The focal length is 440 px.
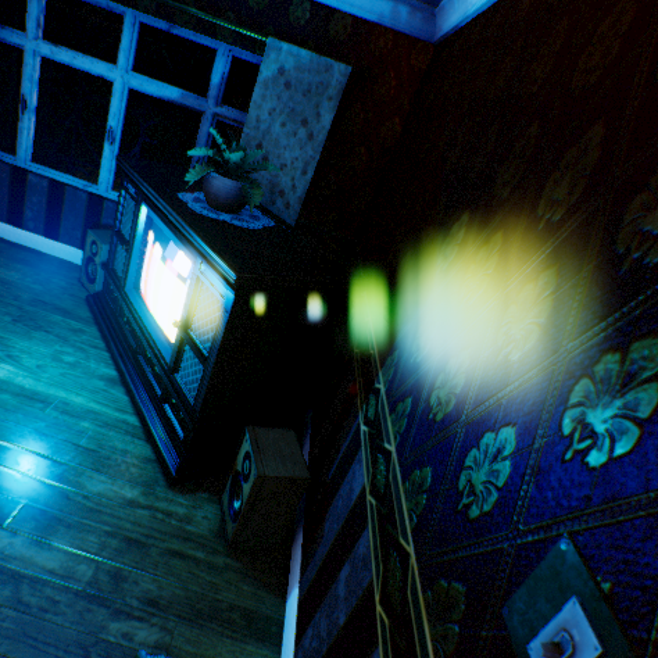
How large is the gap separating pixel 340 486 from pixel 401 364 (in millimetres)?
685

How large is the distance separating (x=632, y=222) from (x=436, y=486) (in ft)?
2.57

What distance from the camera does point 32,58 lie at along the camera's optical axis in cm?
373

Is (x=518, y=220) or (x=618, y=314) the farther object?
(x=518, y=220)

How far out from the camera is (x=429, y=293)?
71.9 inches

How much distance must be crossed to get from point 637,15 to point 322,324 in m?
1.99

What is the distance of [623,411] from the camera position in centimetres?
77

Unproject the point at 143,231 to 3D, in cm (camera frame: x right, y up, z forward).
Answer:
(-145, 76, 328)

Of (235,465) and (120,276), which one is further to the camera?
(120,276)

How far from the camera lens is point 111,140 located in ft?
13.3

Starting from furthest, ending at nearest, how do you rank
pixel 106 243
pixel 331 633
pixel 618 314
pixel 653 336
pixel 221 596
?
pixel 106 243 → pixel 221 596 → pixel 331 633 → pixel 618 314 → pixel 653 336

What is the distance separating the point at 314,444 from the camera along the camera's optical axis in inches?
119

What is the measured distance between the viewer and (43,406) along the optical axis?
2733mm

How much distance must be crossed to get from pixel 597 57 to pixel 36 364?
348 cm

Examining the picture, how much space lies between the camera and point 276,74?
143 inches

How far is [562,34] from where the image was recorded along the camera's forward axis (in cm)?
143

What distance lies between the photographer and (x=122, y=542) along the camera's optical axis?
223 cm

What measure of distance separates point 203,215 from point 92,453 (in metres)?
1.60

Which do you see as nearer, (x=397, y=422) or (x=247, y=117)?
(x=397, y=422)

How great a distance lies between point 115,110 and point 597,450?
4.59 m

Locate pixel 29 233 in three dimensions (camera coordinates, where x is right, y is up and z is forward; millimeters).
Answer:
(-3169, 1005, 4340)

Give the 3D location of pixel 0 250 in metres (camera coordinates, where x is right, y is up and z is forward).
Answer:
(-3.32, 0.79, 4.12)

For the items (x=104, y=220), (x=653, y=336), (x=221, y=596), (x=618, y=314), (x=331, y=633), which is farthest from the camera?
(x=104, y=220)
